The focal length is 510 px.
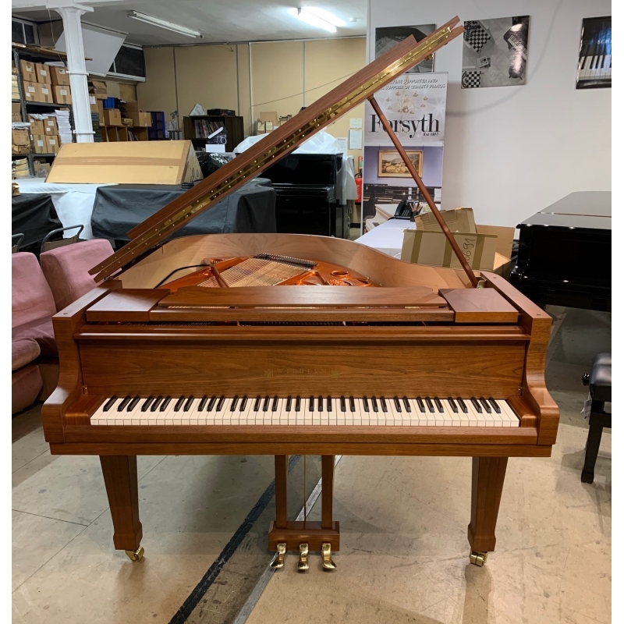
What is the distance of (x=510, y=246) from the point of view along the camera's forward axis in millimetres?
4699

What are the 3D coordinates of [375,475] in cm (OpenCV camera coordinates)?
(32, 82, 259)

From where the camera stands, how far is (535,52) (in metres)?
4.77

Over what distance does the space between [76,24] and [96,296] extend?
18.8ft

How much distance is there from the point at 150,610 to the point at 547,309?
4.23 meters

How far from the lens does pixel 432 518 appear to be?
2.27 m

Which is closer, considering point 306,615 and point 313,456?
point 306,615

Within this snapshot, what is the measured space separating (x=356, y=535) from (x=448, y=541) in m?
0.38

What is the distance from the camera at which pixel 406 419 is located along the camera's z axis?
152 centimetres

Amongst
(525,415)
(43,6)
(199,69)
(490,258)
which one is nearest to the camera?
(525,415)

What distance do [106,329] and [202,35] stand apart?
8757mm

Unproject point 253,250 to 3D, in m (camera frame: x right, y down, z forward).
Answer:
(-0.34, -0.35, 2.93)

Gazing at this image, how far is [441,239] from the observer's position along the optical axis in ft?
10.3

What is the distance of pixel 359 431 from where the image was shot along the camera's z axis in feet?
4.94

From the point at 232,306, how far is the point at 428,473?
4.90ft

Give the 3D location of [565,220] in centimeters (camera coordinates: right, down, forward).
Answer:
(157, -57, 318)

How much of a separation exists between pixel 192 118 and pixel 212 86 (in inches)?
29.1

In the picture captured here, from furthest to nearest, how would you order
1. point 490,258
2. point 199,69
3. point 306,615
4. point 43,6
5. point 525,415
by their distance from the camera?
point 199,69 > point 43,6 > point 490,258 > point 306,615 > point 525,415

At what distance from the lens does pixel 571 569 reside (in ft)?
6.56

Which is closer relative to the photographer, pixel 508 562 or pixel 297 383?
pixel 297 383

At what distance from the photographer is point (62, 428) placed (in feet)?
4.99

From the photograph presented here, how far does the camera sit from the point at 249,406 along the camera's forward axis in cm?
159

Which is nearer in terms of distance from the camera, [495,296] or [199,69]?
[495,296]
